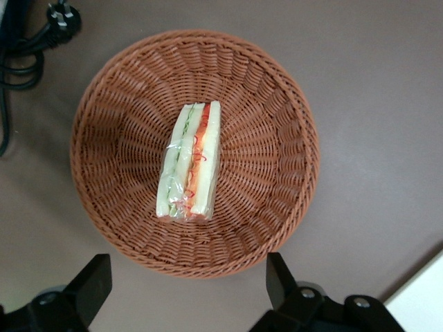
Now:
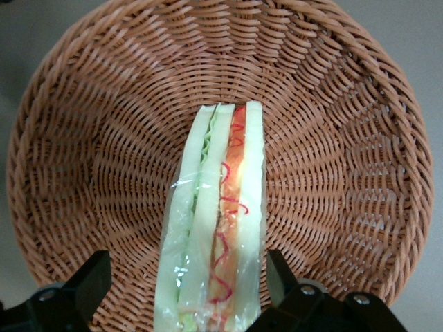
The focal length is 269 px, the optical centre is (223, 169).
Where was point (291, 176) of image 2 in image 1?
[241, 147]
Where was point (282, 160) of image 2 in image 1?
[235, 137]
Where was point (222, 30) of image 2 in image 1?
[196, 59]
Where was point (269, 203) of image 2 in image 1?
[228, 165]
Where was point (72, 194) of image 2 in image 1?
[106, 161]
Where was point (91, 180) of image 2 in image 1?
[117, 153]
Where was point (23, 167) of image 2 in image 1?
[80, 142]
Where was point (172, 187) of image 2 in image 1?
[166, 148]
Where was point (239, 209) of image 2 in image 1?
[201, 158]
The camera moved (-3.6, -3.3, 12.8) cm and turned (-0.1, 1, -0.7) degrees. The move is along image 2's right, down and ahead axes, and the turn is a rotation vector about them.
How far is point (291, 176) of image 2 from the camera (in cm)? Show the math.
In image 1: (241, 147)
Lens distortion: small
Without the rotation = (241, 147) rotated by (0.1, -1, 0.7) degrees = (237, 147)
Disparity in x = 237 − 291 = -54 px
Pixels from centre = 237 − 223 = 14 px
Depth = (focal length × move right − pixels from centre × move ahead) / disparity = (269 × (-3.6) − 14 × 12.8) / (-54) = (-968.4 − 179.2) / (-54) = -1147.6 / (-54) = 21.3 cm
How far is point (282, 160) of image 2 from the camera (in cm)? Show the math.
In image 1: (235, 137)
Lens distortion: small
Without the rotation = (235, 137) rotated by (0.1, -1, 0.7) degrees = (231, 137)
Disparity in x = 231 − 282 = -51 px
Pixels from centre = 231 − 223 = 8 px
Depth = (focal length × move right − pixels from centre × move ahead) / disparity = (269 × (-3.6) − 8 × 12.8) / (-51) = (-968.4 − 102.4) / (-51) = -1070.8 / (-51) = 21.0 cm
